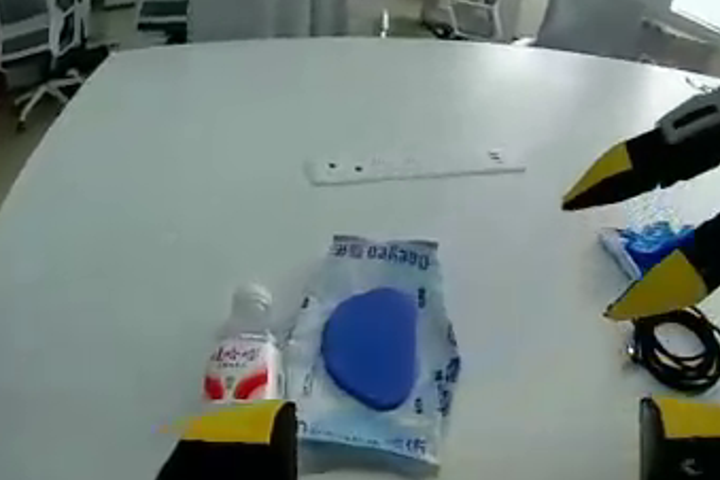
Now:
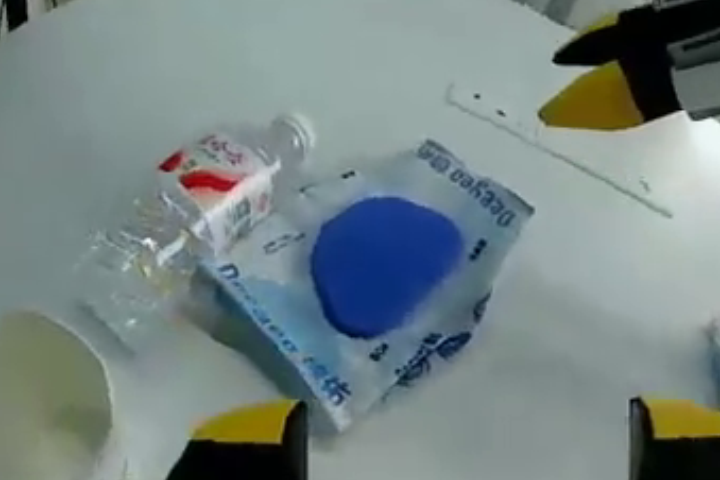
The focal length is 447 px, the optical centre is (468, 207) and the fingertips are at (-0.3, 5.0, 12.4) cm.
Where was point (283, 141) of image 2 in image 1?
[253, 313]
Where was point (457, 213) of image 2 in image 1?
[391, 279]
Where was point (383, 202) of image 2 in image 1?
[342, 308]
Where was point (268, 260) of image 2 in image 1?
[312, 400]
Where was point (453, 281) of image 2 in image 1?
[422, 328]
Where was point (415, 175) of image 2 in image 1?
[346, 271]
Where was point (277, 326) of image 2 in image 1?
[353, 435]
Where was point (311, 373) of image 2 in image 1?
[395, 447]
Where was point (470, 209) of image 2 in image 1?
[396, 271]
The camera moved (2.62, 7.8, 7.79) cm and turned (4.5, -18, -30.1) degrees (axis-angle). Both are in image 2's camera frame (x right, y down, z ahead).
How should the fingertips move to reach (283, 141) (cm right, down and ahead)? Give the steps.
Match in image 1: (253, 313)
Lens distortion: significant, but it mostly cancels in the depth
Corrected for the turn = (253, 313) rotated by (-4.5, 18, 30.1) degrees = (371, 259)
Parallax in y = 259 − 141 = 118 px
Pixels from centre = 259 − 207 = 52 px
Depth = (focal length × move down − pixels from centre × move ahead) / parallax = (447 × 7.8 − 52 × 7.79) / 118 = (3486.6 − 405.08) / 118 = 3081.52 / 118 = 26.1 cm
Right of the camera ≈ -11.6 cm
Down from the camera ≈ -4.2 cm
Offset = (right, down, depth) − fingertips = (-11.6, -4.2, 26.1) − (-0.3, 5.0, 12.4) = (-11.3, -9.2, 13.7) cm
Between the fingers? no
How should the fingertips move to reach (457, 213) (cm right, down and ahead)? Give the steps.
Match in image 1: (391, 279)
Lens distortion: small
Corrected for the turn = (391, 279) rotated by (-4.5, 18, 30.1) degrees = (491, 300)
Parallax in y = 300 − 213 = 87 px
Pixels from centre = 300 − 207 = 93 px
Depth = (focal length × move down − pixels from centre × move ahead) / parallax = (447 × 7.8 − 93 × 7.79) / 87 = (3486.6 − 724.47) / 87 = 2762.13 / 87 = 31.7 cm
Right of the camera = (x − centre x) × depth / focal length = (457 − 468) × 31.7 / 447 = -0.8 cm
Down from the camera = (y − centre y) × depth / focal length = (213 − 207) × 31.7 / 447 = 0.4 cm
Offset = (right, down, depth) − fingertips = (-0.8, 0.4, 31.7) − (-0.3, 5.0, 12.4) = (-0.5, -4.6, 19.3) cm
Between the fingers? no
